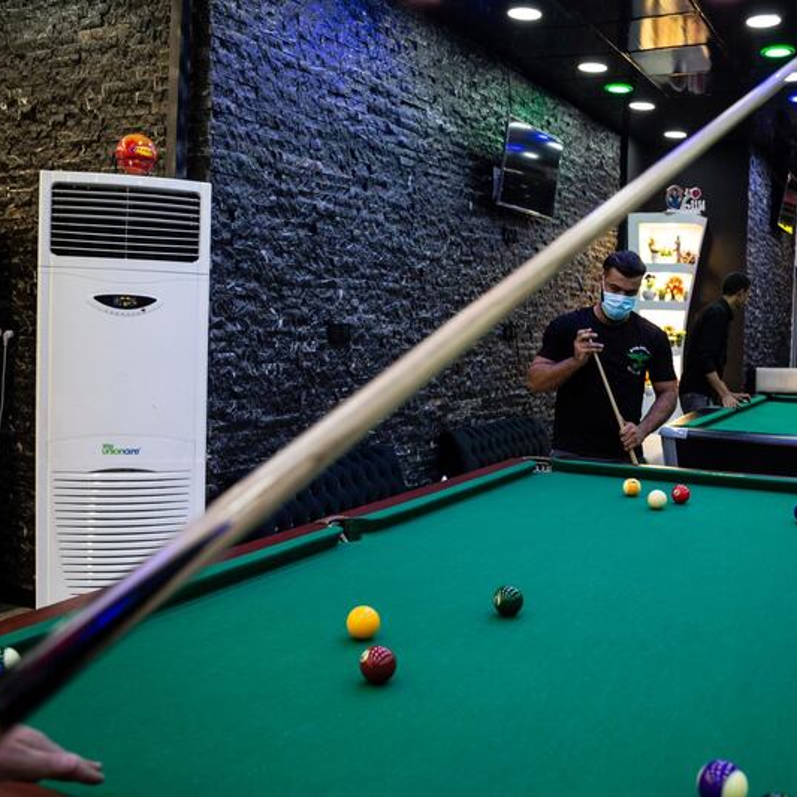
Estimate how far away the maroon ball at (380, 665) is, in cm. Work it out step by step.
Edges: (377, 644), (377, 686)
Physical span ≈ 5.9 cm
Apparent span = 686 - 644 = 42 px
Focal length ≈ 920 px
Distance = focal length × physical span / apparent span = 920 × 5.9 / 42 = 129.2 cm
